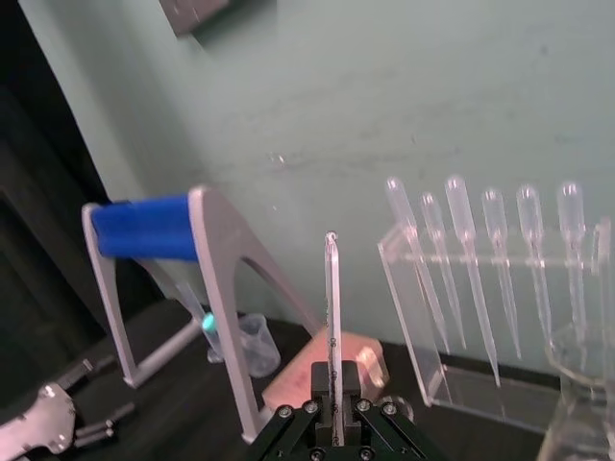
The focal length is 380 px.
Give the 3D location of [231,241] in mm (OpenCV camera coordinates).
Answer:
(-80, 5, 381)

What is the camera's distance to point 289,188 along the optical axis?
0.838 metres

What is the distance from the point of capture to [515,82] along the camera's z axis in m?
0.489

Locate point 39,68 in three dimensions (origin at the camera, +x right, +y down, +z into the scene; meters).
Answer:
(-0.730, -0.453, 1.009)

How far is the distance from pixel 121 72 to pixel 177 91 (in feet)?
0.718

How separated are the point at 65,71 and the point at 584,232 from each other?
1.348 m

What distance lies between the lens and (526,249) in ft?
0.880

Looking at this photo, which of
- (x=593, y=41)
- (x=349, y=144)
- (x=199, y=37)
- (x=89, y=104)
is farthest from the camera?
(x=89, y=104)

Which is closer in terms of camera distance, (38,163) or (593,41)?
(593,41)

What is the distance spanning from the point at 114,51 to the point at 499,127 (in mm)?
934

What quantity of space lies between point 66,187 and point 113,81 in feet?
1.171

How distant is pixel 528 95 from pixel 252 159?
560 millimetres

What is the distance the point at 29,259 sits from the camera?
0.884m

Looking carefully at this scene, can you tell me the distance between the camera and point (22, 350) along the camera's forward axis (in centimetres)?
100.4

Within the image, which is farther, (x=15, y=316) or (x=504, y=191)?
(x=15, y=316)

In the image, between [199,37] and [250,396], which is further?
[199,37]

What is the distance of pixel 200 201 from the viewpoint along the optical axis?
0.354m

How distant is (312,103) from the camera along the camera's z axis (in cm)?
68.9

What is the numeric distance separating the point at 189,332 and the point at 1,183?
52.7 cm

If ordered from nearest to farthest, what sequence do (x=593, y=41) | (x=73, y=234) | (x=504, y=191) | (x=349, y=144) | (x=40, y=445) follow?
(x=40, y=445) < (x=593, y=41) < (x=504, y=191) < (x=349, y=144) < (x=73, y=234)

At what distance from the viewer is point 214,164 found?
3.126ft

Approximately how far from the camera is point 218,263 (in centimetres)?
36.7

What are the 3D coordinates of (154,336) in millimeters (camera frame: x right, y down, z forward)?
(-297, 190, 714)
